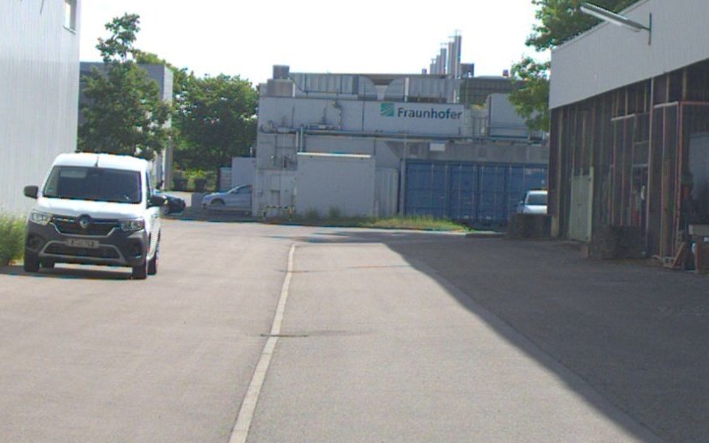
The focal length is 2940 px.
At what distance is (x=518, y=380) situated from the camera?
22.6 meters

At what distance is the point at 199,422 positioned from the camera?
1812 centimetres

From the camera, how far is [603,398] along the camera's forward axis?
2097cm

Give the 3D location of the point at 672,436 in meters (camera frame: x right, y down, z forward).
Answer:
(1.93, 1.30, 17.96)

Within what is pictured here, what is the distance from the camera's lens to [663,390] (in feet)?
72.4

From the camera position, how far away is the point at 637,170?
7343cm

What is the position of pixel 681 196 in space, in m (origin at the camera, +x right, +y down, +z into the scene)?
(6.91, -0.52, 62.60)

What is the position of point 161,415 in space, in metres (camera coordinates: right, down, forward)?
(-1.22, 1.21, 18.52)

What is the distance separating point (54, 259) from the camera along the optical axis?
42825 millimetres

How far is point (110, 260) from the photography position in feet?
140

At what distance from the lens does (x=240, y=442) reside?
17100 millimetres

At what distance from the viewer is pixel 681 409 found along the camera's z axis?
20355 mm
